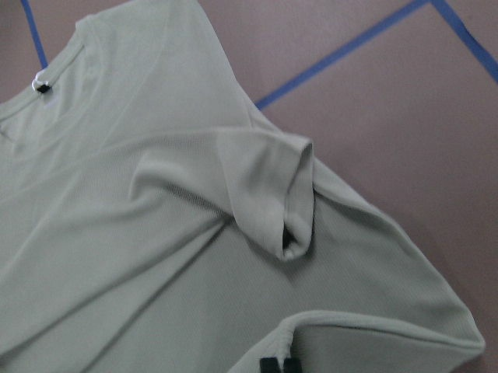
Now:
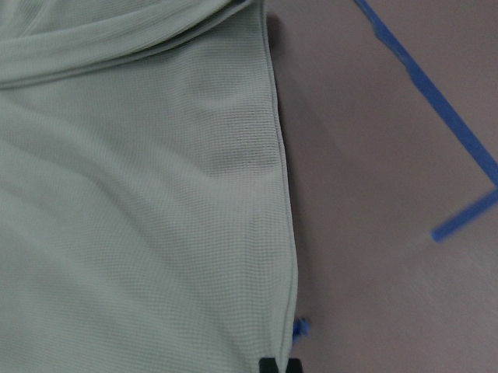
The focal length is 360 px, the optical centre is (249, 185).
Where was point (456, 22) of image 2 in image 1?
out of view
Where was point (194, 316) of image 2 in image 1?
out of view
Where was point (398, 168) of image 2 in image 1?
out of view
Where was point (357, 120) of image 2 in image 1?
out of view
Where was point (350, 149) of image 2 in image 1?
out of view
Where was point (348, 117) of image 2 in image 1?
out of view
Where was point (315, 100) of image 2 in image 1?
out of view
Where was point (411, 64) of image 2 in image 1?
out of view
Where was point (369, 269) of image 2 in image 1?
out of view
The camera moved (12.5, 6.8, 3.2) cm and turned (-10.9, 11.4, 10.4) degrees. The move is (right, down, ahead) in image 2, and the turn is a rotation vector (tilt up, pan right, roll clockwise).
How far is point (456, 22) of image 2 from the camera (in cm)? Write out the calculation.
In image 1: out of view, so can't triangulate
Estimated depth ≈ 24.6 cm
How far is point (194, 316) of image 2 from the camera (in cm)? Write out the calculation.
In image 1: out of view, so can't triangulate
Estimated depth ≈ 23.2 cm
